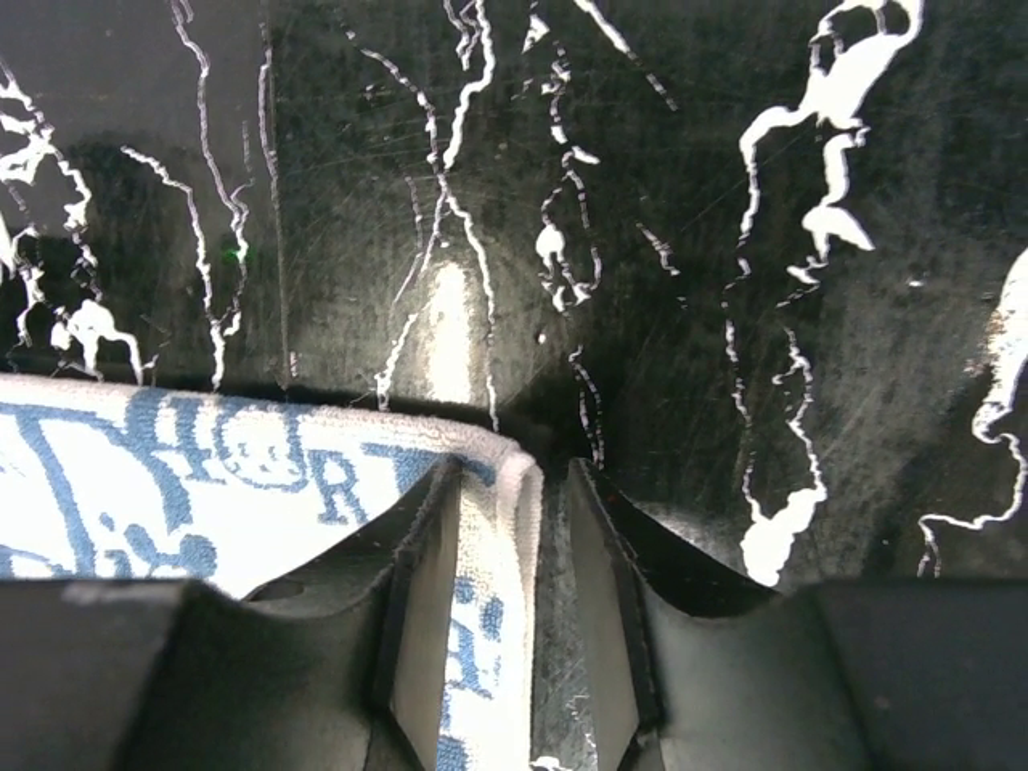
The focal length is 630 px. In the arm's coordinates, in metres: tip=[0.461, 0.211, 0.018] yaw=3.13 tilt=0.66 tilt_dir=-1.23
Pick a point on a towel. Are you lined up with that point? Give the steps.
Towel: pixel (130, 482)
Spot straight below the gripper: (513, 474)
Gap right in the image ≈ -0.111 m
Gap up in the image ≈ -0.012 m
Image right, in the arm's axes = (cos(yaw), sin(yaw)) = (cos(3.13), sin(3.13)) = (-1.000, 0.012)
Image up, in the arm's axes = (-sin(yaw), cos(yaw)) = (-0.012, -1.000)
Move = gap right × image right + gap up × image up = -0.111 × (-1.000, 0.012) + (-0.012) × (-0.012, -1.000) = (0.111, 0.011) m
Target = tip + move = (0.461, 0.211) + (0.111, 0.011) = (0.572, 0.222) m
Length of the move = √(0.111² + 0.011²) = 0.112 m
Lined up (within 0.02 m)? 0.112 ≥ 0.02, so no
